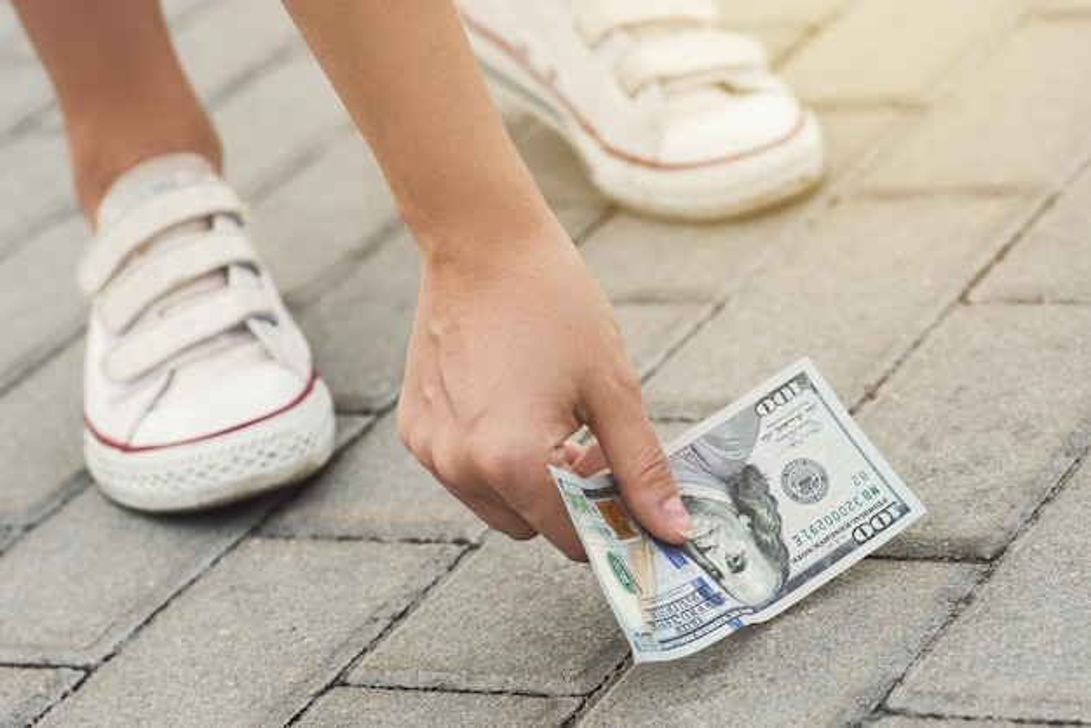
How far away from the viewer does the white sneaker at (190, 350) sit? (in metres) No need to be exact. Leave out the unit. 0.99
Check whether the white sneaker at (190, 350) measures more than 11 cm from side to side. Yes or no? No.
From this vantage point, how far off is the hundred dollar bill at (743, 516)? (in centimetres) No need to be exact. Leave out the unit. 82
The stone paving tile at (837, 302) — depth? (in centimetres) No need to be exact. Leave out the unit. 99
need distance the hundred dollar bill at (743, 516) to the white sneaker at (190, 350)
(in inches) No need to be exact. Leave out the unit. 11
